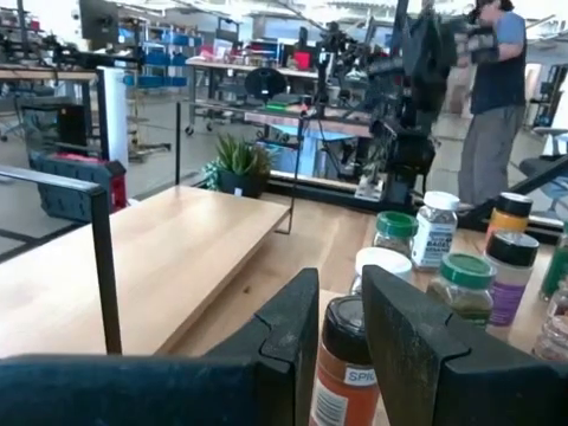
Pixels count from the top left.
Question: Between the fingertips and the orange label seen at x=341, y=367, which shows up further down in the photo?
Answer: In the photo, the orange label seen at x=341, y=367 appears further down.

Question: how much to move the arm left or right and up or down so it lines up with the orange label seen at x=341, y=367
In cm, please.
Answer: The planar move that aligns the end effector with the orange label seen at x=341, y=367 is 1.4 cm to the right and 10.8 cm down.

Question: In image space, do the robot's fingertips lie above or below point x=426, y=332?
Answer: In the image, the robot's fingertips are above point x=426, y=332.

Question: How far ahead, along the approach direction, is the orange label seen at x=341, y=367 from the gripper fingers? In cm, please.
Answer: To be level with the orange label seen at x=341, y=367, the gripper must still advance 8.8 cm.

